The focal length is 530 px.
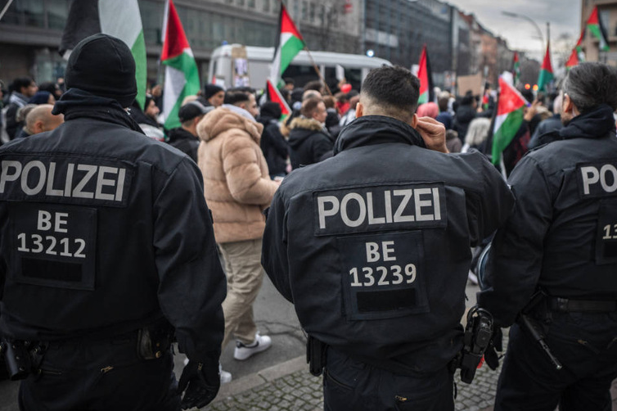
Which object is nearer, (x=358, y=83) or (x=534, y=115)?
(x=534, y=115)

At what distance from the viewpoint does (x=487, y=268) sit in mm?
2512

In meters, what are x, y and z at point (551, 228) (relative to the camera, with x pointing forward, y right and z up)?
(2.48, 1.14, -0.11)

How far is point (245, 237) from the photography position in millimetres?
4130

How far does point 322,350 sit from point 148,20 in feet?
126

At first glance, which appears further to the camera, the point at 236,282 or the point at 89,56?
the point at 236,282

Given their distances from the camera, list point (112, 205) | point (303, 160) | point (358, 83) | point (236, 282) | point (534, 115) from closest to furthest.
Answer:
1. point (112, 205)
2. point (236, 282)
3. point (303, 160)
4. point (534, 115)
5. point (358, 83)

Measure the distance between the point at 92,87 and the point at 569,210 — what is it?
85.5 inches

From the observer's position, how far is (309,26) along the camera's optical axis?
51.3 meters

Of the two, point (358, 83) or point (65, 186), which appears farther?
point (358, 83)

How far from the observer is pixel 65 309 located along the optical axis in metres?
2.09

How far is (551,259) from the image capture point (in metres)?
2.49

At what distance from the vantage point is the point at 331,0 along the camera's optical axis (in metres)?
52.7

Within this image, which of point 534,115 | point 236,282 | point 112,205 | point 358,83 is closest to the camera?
point 112,205

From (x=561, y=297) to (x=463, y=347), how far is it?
0.67 m

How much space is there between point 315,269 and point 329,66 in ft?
68.0

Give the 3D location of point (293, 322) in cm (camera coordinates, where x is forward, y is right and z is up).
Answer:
(515, -15, -113)

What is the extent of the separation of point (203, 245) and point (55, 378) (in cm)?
78

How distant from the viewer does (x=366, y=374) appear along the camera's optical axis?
2018 mm

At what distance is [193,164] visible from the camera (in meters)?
2.23

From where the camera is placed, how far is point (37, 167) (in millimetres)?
2107

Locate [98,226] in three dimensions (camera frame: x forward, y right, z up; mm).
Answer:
(2093, -821, -82)

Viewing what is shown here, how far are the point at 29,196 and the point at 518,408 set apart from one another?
7.85 feet
